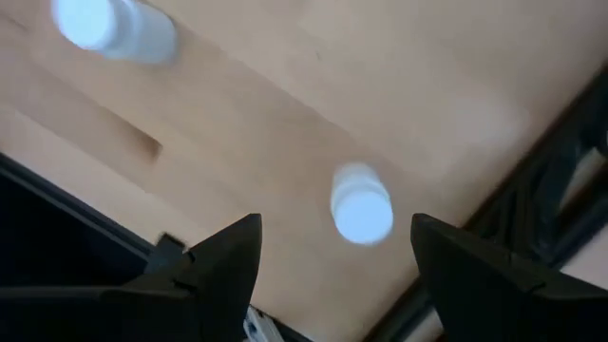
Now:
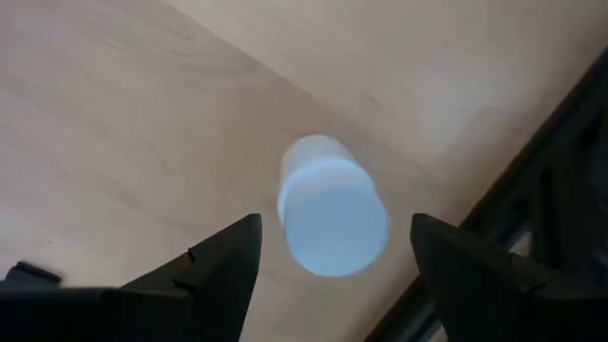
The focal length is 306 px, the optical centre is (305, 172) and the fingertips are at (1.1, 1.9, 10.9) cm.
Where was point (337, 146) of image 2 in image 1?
[368, 170]
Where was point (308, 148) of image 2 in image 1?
[350, 170]
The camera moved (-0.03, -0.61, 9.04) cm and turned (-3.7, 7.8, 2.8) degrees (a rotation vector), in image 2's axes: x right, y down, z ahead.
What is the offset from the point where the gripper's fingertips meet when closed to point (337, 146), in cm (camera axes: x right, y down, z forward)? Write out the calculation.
In image 1: (368, 170)
Lens distortion: small
Without the rotation = (368, 170) rotated by (3.7, -7.8, -2.8) degrees = (325, 148)
Disparity in x = 325 − 337 = -12 px
Pixels from centre = 325 − 305 = 20 px
Depth = (focal length × move right − pixels from centre × move ahead) / disparity = (306 × (-0.03) − 20 × 9.04) / (-12) = (-9.18 − 180.8) / (-12) = -189.98 / (-12) = 15.8 cm
Right of the camera = (x − centre x) × depth / focal length = (337 − 305) × 15.8 / 306 = 1.7 cm
Down from the camera = (y − centre y) × depth / focal length = (146 − 172) × 15.8 / 306 = -1.3 cm
Offset = (right, down, depth) − fingertips = (1.7, -1.3, 15.8) − (1.1, 1.9, 10.9) = (0.6, -3.2, 4.9) cm
Would the fingertips close on that exact spot? no
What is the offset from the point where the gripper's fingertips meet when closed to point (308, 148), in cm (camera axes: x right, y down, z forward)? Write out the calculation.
In image 1: (350, 170)
Lens distortion: small
Without the rotation = (350, 170) rotated by (3.7, -7.8, -2.8) degrees = (307, 149)
Disparity in x = 307 − 308 = -1 px, too small to triangulate
Depth ≈ 14.7 cm
Right of the camera = (x − centre x) × depth / focal length = (308 − 305) × 14.7 / 306 = 0.1 cm
Down from the camera = (y − centre y) × depth / focal length = (148 − 172) × 14.7 / 306 = -1.2 cm
Offset = (right, down, depth) − fingertips = (0.1, -1.2, 14.7) − (1.1, 1.9, 10.9) = (-1.0, -3.1, 3.8) cm
Would the fingertips close on that exact spot? no
